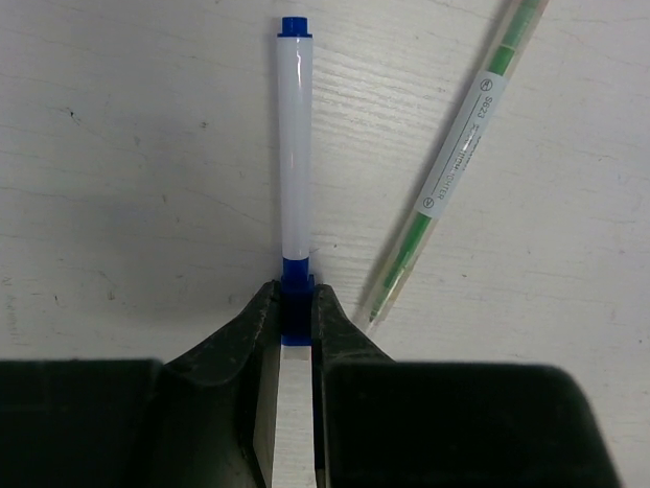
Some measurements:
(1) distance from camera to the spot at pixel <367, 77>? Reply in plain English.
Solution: Measured from the camera, the spot at pixel <367, 77> is 12.8 cm away.
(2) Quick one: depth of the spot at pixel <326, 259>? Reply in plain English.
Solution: From the viewpoint of this photo, the spot at pixel <326, 259> is 14.9 cm away.
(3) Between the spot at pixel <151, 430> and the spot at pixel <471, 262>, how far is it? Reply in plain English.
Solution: The vector from the spot at pixel <471, 262> to the spot at pixel <151, 430> has a length of 14.4 cm.
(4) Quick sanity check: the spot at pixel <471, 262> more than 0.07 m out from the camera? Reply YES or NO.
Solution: YES
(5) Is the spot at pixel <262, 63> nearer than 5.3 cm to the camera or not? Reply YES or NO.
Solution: NO
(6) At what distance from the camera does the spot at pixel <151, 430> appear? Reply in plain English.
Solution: Relative to the camera, the spot at pixel <151, 430> sits at a depth of 3.8 cm.
